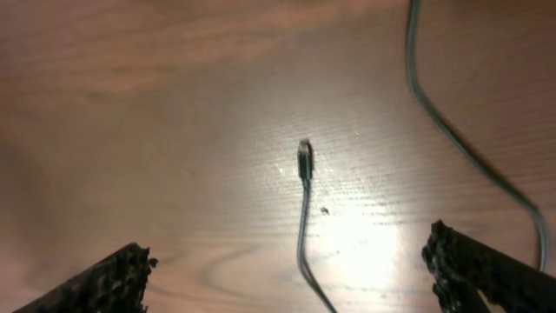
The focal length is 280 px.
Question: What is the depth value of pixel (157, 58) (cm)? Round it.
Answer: 23 centimeters

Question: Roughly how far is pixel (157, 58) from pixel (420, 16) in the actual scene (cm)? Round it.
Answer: 20 centimeters

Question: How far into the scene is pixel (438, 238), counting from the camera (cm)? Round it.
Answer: 8 centimeters

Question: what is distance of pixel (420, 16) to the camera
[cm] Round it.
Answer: 18 centimeters

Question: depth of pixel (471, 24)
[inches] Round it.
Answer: 7 inches

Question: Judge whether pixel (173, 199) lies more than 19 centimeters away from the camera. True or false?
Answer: true

